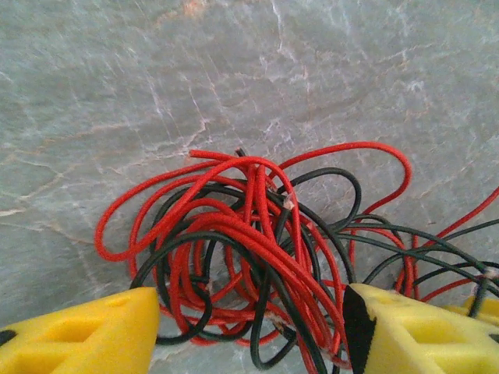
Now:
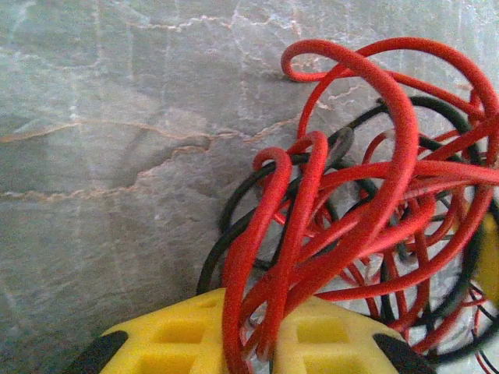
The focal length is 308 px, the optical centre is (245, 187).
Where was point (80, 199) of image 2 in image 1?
out of view
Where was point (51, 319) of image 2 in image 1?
out of view
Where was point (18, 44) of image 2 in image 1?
out of view
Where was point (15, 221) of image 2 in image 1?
out of view
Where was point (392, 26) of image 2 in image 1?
[125, 82]
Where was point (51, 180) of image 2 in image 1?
out of view
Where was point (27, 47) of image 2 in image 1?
out of view
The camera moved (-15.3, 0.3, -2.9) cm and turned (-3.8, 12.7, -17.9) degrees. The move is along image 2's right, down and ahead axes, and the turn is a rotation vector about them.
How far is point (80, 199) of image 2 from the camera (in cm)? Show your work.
In image 1: out of view, so can't triangulate
Depth ≈ 7.1 cm
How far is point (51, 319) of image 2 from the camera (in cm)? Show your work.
In image 1: out of view, so can't triangulate
Depth ≈ 6.9 cm
